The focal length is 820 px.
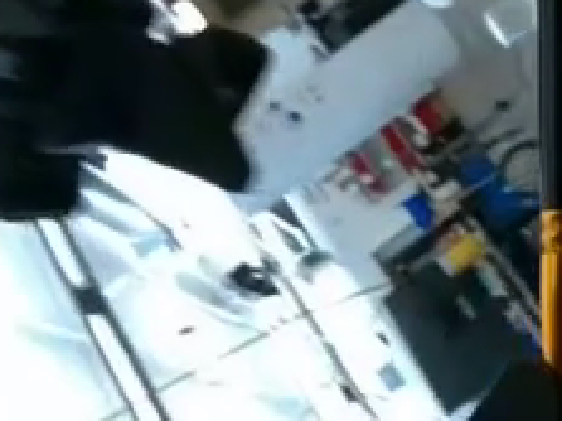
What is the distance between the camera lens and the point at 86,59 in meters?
0.341

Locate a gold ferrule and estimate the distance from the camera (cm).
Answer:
(558,286), 9.6 cm

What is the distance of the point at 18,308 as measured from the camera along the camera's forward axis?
3.843m

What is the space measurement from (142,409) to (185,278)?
28.85 inches

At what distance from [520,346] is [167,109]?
2.903 meters

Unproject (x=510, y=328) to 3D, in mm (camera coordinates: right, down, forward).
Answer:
(883, 460, 3061)

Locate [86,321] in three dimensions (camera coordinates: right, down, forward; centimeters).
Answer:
(-86.1, 51.7, 404.8)

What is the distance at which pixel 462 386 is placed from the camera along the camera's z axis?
3.051 meters

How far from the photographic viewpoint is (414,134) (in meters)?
4.196

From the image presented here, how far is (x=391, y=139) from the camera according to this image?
4224 millimetres

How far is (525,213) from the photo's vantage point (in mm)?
3423

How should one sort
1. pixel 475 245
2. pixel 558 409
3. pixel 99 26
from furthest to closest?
1. pixel 475 245
2. pixel 99 26
3. pixel 558 409

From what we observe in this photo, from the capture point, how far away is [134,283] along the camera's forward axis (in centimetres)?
428.0

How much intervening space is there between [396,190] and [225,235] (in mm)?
910

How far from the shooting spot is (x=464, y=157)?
4.059 meters

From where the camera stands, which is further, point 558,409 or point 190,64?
point 190,64

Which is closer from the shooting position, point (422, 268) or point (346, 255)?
point (422, 268)

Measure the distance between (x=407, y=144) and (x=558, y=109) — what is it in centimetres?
415.4
